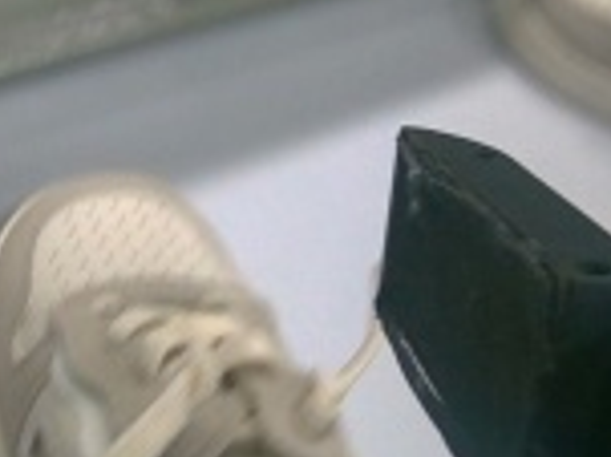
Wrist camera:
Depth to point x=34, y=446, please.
17.9 centimeters
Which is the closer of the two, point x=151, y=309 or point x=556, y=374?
point x=556, y=374
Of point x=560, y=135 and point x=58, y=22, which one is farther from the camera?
point x=560, y=135
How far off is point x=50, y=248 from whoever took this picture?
20.8 centimeters
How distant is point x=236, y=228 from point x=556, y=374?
20.3 centimeters
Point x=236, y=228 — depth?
28.4 centimeters
